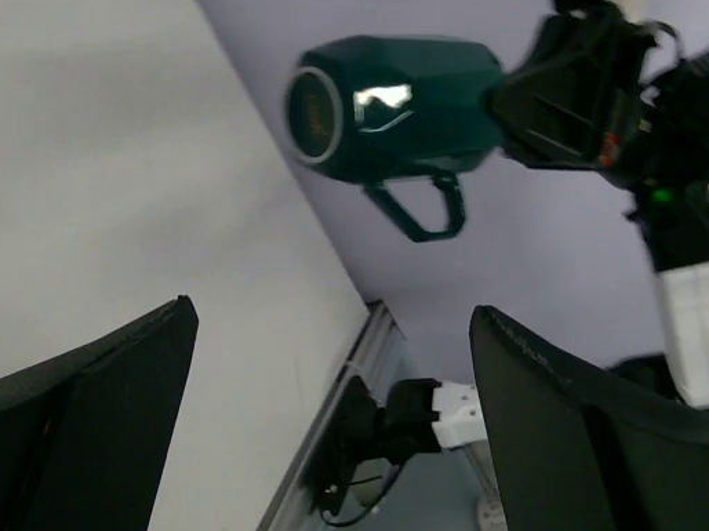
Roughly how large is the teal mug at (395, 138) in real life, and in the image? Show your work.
True span ≈ 12.3 cm
Opposite edges: (290, 136), (501, 141)
Span in pixels = √((501 - 290)² + (141 - 136)²) = 211 px
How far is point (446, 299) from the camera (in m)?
0.925
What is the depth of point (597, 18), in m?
0.336
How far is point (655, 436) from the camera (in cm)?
6.2
